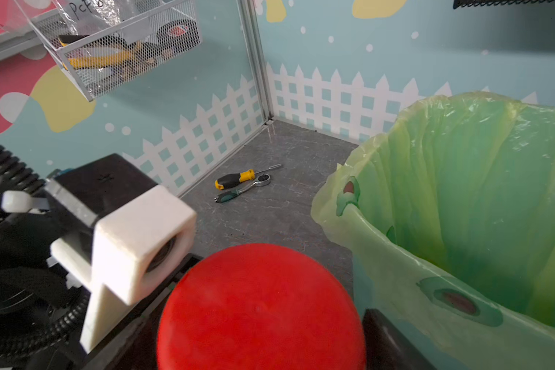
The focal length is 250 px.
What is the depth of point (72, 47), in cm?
36.6
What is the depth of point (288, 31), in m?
0.66
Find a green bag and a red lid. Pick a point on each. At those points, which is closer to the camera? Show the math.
Green bag: at (466, 205), depth ≈ 29.8 cm
Red lid: at (261, 341), depth ≈ 6.9 cm
Compare the depths: 6.9 < 29.8
Closer to the camera: red lid
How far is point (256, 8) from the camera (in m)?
0.69
